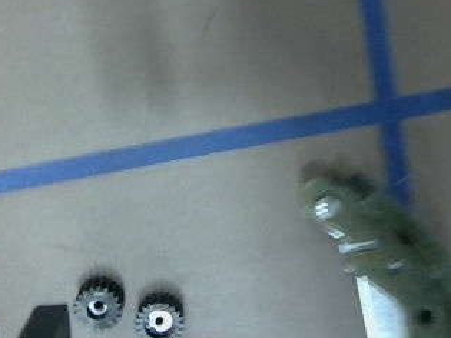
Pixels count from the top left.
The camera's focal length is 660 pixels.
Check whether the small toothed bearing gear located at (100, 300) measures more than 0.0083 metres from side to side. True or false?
True
